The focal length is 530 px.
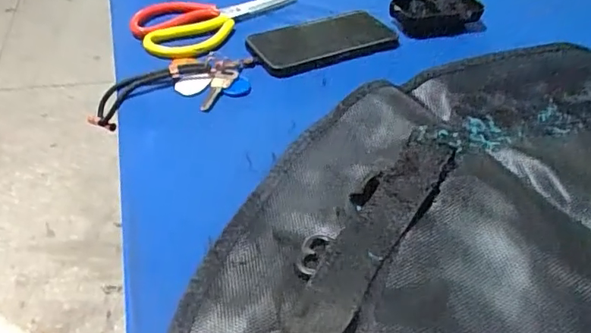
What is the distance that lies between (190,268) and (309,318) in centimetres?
9.4

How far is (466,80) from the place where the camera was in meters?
0.555

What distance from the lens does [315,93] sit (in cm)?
54.2

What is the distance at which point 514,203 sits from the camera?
0.432 meters

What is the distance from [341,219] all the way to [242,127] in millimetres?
145

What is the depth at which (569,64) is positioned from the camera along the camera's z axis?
1.933 ft

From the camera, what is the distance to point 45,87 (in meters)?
1.787

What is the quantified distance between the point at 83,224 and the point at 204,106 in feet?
3.256

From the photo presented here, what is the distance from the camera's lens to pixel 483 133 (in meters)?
0.503

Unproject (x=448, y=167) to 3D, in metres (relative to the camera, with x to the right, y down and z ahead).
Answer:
(0.123, 0.001, 0.436)

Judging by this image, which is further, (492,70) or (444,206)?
(492,70)

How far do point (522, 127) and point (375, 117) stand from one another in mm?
142

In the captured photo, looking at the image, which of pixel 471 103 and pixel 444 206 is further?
pixel 471 103

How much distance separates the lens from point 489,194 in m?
0.432

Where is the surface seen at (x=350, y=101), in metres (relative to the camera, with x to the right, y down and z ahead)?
(0.053, -0.063, 0.520)

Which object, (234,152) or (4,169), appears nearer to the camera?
(234,152)

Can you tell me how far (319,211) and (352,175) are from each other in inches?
1.79

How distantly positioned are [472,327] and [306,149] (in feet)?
0.663

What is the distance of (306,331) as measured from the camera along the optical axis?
1.057 ft

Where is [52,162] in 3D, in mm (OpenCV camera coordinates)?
(-717, -11, 1537)

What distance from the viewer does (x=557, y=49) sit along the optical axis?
0.601 m

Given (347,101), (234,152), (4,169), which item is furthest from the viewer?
(4,169)

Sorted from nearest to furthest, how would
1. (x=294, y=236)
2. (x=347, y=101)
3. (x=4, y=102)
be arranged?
1. (x=294, y=236)
2. (x=347, y=101)
3. (x=4, y=102)
